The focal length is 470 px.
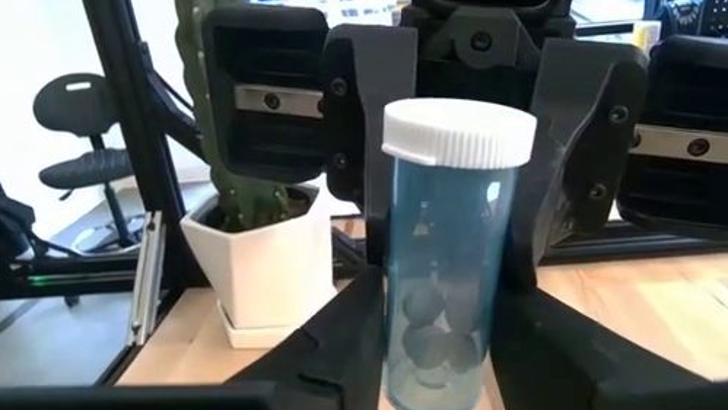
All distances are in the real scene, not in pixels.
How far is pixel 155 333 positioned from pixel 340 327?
52.3 cm

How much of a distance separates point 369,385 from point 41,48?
10.851 ft

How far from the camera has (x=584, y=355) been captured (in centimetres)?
6.3

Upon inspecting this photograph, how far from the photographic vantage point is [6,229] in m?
0.623

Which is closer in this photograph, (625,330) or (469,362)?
(469,362)

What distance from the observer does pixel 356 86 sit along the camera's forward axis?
0.147 meters

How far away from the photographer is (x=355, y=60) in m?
0.146

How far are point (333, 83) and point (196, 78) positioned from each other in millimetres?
278

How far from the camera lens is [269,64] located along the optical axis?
168mm

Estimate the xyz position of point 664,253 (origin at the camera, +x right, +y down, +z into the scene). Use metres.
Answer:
(0.367, 0.059, 0.548)

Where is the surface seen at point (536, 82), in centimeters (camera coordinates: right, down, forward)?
(4.8, -3.4, 12.9)

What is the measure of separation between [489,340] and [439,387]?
0.045 ft

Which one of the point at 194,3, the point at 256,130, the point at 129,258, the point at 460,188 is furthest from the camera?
the point at 129,258

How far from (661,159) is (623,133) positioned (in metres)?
0.025

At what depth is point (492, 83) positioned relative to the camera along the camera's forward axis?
0.152 meters

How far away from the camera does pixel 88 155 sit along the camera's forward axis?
2.477 metres

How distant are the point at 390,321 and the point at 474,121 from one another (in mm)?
44

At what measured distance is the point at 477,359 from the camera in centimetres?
9.5

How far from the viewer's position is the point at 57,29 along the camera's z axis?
280.6 centimetres

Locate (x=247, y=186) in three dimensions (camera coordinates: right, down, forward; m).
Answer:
(-0.106, -0.017, 0.440)

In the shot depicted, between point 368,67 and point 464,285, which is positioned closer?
point 464,285

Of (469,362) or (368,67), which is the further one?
(368,67)

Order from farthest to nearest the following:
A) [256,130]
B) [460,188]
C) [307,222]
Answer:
[307,222], [256,130], [460,188]
